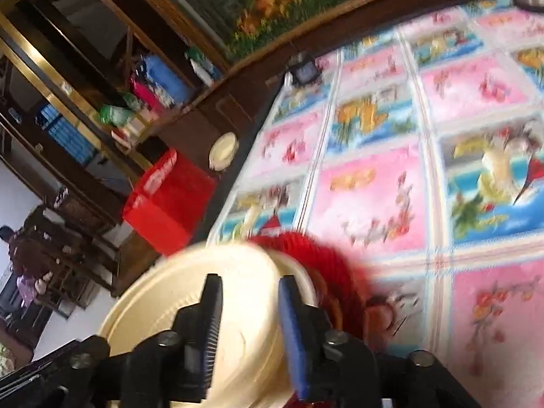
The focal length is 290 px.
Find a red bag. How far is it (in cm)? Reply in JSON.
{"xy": [165, 205], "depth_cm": 64.7}
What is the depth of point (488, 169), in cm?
18.5
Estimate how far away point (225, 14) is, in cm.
124.6
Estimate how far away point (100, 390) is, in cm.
6.6
